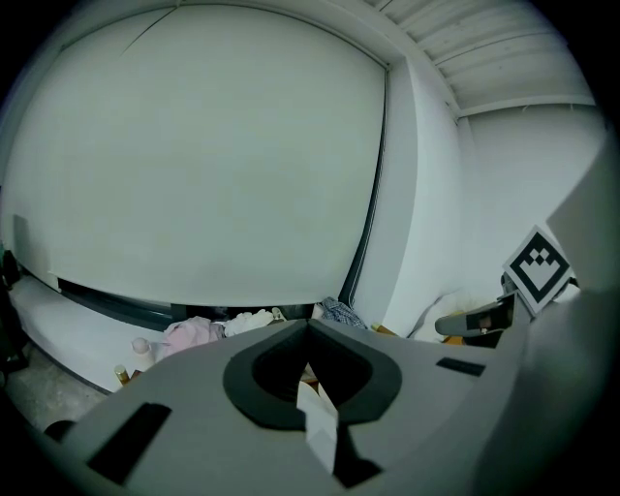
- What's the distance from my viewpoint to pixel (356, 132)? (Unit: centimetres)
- about 63.4 cm
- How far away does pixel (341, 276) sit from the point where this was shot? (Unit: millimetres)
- about 827 mm
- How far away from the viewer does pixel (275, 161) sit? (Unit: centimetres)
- about 52.4 cm
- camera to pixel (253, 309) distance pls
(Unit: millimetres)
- about 652 mm
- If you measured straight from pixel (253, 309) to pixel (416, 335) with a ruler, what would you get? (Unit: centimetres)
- about 105.4 cm
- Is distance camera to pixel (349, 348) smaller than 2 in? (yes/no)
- no
